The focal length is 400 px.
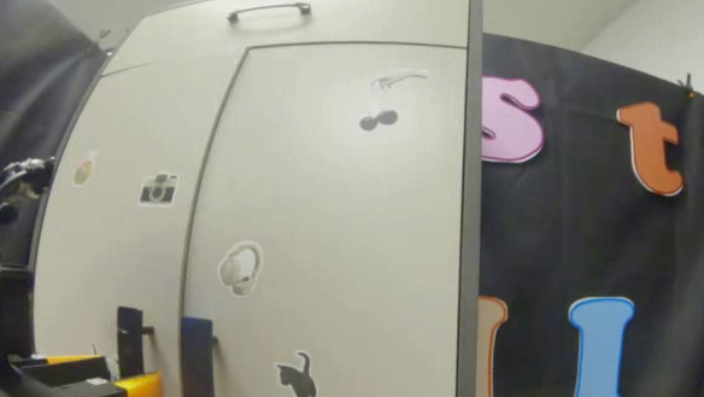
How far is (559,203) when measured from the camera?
64.8cm

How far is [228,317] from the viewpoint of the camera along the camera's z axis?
12.44 inches

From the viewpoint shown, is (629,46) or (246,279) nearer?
(246,279)

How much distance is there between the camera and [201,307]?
32.2 cm

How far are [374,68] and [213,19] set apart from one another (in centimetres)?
28.0

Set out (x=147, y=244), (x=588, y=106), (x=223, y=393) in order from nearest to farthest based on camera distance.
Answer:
(x=223, y=393)
(x=147, y=244)
(x=588, y=106)

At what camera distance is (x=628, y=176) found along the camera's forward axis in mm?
652

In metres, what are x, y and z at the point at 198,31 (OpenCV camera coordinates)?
(-0.233, -0.270, 0.475)

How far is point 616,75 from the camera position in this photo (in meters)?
0.765

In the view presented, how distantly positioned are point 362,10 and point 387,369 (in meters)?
0.463

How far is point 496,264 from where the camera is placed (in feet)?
2.059

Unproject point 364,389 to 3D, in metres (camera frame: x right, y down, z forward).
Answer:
(0.002, 0.175, 0.284)

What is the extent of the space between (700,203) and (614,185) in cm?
25.1

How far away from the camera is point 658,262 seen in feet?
1.928

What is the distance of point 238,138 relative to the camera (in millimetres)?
382

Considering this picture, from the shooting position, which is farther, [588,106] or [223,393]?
[588,106]

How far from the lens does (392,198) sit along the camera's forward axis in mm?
339

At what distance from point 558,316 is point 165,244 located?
0.631 meters

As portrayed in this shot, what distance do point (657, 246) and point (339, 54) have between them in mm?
714

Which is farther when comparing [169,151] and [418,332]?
[169,151]

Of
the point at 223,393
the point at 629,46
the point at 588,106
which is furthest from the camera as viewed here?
the point at 629,46

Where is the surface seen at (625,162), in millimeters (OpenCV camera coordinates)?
(557, -114, 664)

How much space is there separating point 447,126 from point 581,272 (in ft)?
1.538
